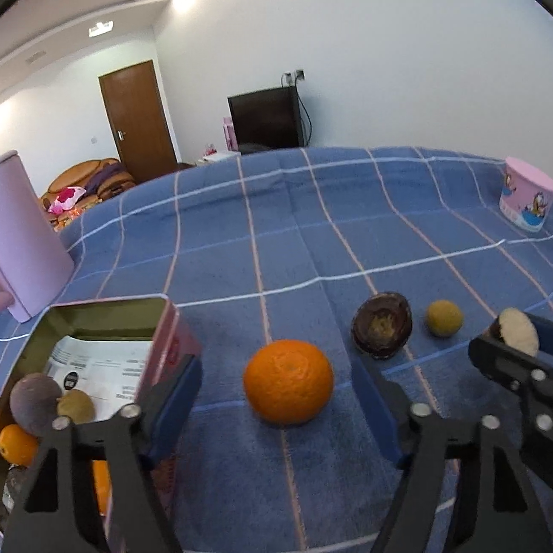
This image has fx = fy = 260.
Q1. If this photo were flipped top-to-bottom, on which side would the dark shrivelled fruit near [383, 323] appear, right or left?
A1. right

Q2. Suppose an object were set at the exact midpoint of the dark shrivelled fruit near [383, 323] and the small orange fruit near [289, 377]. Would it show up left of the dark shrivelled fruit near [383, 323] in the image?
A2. yes

